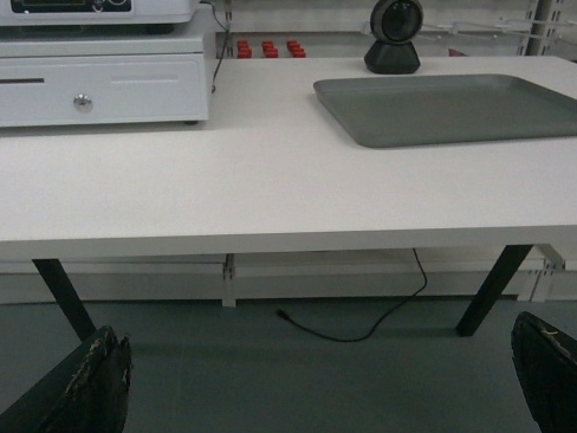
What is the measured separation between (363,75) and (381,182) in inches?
18.18

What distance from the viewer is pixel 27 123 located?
0.580 m

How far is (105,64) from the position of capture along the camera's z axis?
558 millimetres

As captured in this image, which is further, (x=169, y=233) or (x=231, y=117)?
(x=231, y=117)

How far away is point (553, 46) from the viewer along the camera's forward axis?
1489 millimetres

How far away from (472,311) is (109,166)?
3.583 ft

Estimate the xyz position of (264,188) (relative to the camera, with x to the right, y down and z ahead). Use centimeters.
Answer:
(-2.5, -2.8, 47.4)

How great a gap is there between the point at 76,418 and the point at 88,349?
1.2 centimetres

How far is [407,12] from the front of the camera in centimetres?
86.6

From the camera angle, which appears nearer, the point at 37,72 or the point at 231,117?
the point at 37,72

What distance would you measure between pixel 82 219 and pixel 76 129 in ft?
0.788

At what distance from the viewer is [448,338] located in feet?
4.419

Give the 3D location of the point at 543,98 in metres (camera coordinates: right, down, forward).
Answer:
(0.390, -0.181, 0.746)

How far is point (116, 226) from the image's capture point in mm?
408

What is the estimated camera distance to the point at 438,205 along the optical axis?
0.450m

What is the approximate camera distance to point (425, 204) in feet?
1.483

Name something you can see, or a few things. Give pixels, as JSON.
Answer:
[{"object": "tray", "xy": [459, 109]}, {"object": "checkout", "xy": [180, 188]}]

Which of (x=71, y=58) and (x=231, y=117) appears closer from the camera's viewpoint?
(x=71, y=58)
